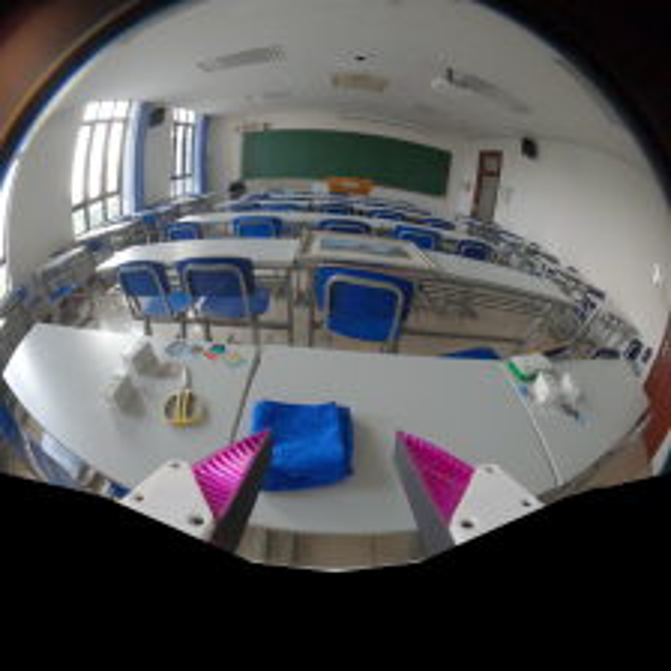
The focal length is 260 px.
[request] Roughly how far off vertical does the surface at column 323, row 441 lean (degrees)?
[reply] Roughly 65°
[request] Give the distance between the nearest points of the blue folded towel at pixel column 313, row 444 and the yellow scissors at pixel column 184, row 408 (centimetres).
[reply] Roughly 11 centimetres
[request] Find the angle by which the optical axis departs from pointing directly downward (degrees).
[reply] Roughly 55°
